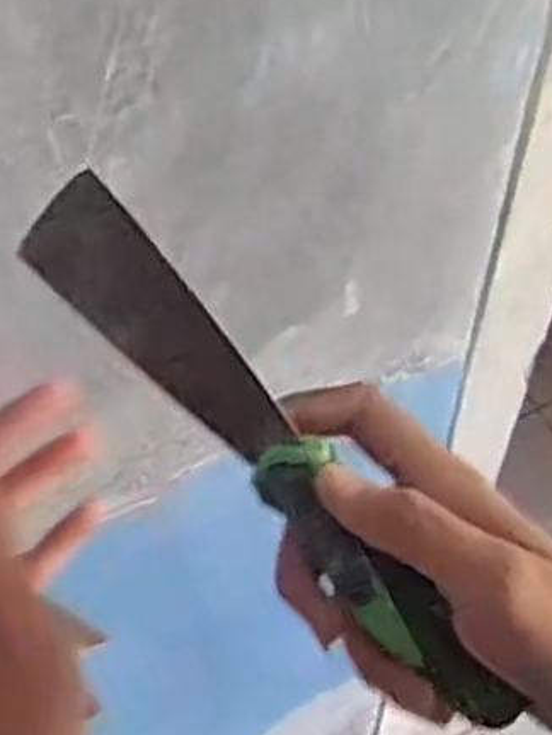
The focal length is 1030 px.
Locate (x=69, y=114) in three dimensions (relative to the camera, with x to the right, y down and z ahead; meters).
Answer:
(-0.058, -0.070, 0.295)

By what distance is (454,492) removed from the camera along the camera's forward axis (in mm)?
297

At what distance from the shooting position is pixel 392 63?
347 mm

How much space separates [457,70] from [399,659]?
0.658 ft

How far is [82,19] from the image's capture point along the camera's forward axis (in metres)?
0.275

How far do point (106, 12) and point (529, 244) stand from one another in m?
0.264

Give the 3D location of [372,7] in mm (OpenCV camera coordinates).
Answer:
(29, -109, 325)

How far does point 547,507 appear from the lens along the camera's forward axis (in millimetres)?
1674

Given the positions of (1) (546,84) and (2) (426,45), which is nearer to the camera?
(2) (426,45)

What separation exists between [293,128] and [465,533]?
14.9cm

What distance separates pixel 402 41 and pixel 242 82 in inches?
2.28

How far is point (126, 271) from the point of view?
282 mm

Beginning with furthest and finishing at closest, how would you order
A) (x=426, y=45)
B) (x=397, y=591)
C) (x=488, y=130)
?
(x=488, y=130)
(x=426, y=45)
(x=397, y=591)

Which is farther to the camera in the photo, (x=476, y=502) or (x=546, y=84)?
(x=546, y=84)

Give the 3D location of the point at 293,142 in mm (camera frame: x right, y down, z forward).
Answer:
(6, -74, 349)

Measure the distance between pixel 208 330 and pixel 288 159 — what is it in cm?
9.7

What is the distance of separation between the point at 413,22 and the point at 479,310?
19.8cm

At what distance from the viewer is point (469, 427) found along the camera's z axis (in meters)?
0.594

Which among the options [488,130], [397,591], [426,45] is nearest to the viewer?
[397,591]

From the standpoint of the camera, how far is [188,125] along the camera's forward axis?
320mm

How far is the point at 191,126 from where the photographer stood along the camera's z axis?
12.66 inches

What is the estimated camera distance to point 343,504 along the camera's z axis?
27.5cm

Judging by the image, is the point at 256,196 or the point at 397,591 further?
the point at 256,196
